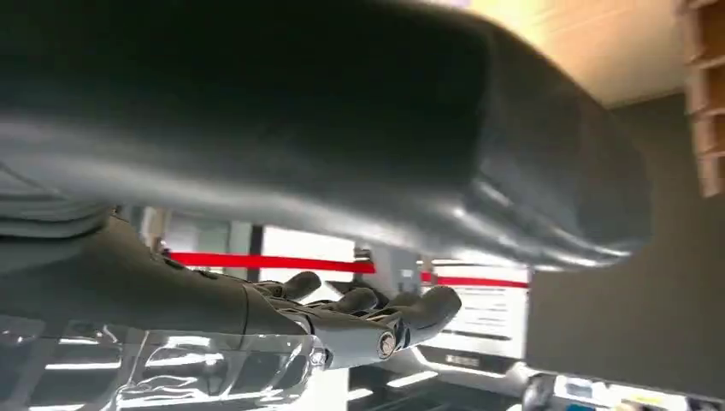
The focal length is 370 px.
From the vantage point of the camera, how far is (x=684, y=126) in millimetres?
294

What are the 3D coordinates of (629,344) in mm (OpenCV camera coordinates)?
(185, 95, 254)

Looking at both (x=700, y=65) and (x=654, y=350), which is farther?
(x=654, y=350)

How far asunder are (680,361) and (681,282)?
52 mm

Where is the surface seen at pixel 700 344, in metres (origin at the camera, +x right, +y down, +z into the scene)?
(0.214, 0.086, 0.232)

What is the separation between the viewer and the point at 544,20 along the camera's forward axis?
0.807ft

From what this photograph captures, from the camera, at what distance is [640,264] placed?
0.879 feet

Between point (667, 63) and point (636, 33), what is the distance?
5.5 centimetres

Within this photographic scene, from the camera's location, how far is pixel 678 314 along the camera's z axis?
244mm

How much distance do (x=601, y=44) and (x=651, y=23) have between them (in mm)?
29

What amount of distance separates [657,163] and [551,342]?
0.540ft

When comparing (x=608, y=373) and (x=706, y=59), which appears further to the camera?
(x=608, y=373)

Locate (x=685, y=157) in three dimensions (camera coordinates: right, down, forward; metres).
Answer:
(0.248, -0.038, 0.281)

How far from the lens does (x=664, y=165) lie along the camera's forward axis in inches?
11.29

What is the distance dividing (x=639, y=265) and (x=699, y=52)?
187 millimetres

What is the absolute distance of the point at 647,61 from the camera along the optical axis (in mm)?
281

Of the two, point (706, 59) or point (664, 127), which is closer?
point (706, 59)

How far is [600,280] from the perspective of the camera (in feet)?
0.918

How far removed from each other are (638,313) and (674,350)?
0.093 feet

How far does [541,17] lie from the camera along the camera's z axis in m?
0.244

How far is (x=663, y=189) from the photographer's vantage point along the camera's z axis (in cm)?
28.0
